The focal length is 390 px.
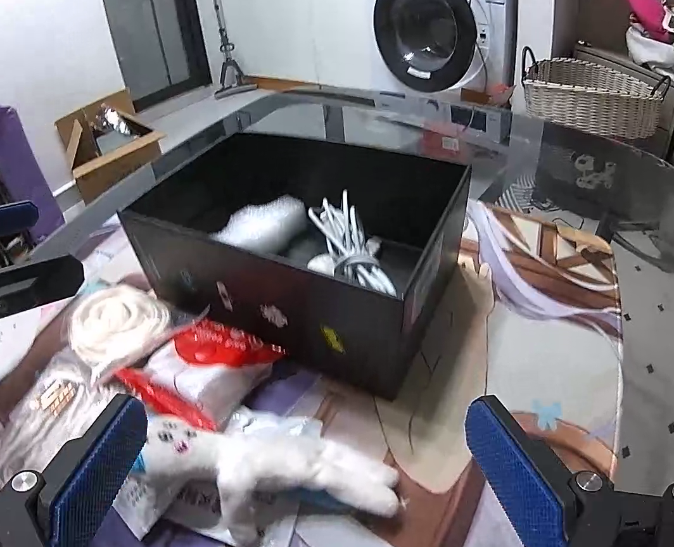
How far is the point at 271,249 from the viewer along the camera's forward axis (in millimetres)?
263

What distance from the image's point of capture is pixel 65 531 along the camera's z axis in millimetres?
50

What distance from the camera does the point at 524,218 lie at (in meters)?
0.293

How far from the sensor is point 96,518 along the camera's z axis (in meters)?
0.063

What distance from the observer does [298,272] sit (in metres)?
0.154

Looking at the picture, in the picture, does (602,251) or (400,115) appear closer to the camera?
(602,251)

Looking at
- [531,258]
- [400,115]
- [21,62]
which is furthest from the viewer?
[21,62]

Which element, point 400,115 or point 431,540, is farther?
point 400,115

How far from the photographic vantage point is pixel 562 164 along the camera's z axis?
0.474 metres

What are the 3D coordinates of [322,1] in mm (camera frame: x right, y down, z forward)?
(-40, -1291, 1515)

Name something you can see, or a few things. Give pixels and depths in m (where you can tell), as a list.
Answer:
- black open box (327,309): 0.160 m
- white cable (352,245)
- clear bag (118,321)
- printed mat (510,359): 0.197 m
- red-and-white packet (219,353): 0.181 m
- white plush toy (289,467): 0.136 m

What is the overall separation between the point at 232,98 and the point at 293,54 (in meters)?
0.506

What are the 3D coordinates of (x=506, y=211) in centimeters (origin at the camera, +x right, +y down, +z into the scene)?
(14.1, -5.2, 30.0)

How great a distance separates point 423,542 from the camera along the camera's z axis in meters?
0.132

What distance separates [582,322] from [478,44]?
1.249m

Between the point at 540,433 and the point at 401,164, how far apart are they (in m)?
0.171

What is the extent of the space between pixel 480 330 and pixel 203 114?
2.136 m

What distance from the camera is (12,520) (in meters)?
0.042
